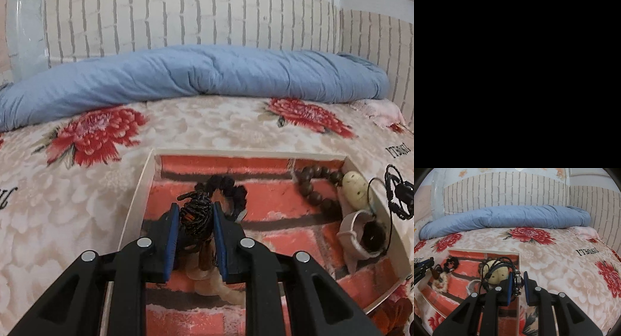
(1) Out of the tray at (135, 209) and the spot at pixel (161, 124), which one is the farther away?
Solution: The spot at pixel (161, 124)
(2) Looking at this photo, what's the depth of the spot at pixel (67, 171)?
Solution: 24.2 cm
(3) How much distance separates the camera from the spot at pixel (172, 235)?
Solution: 8.5 cm
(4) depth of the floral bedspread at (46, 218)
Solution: 16.7 cm
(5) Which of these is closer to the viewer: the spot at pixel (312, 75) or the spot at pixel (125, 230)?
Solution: The spot at pixel (125, 230)
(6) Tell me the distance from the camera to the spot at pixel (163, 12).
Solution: 61.5 cm
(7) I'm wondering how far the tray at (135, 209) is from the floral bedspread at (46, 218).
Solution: 14.2 cm
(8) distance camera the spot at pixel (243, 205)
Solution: 19.6 cm
